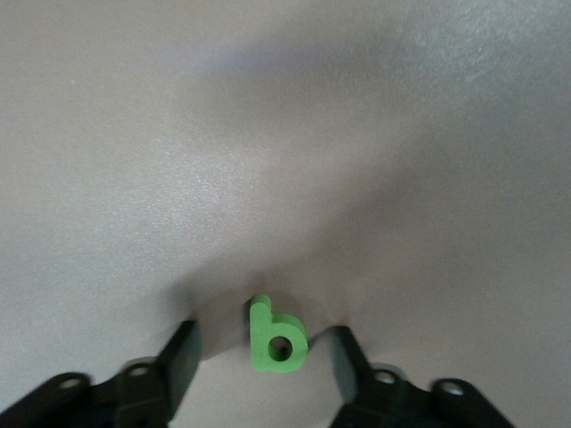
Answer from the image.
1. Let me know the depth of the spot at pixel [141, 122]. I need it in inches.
5.2
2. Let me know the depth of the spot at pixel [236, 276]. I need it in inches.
5.7
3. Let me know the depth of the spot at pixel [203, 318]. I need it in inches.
5.9
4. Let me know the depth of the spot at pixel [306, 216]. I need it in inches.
5.4
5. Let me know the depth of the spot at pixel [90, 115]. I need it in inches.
5.2
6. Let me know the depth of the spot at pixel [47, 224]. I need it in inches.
5.6
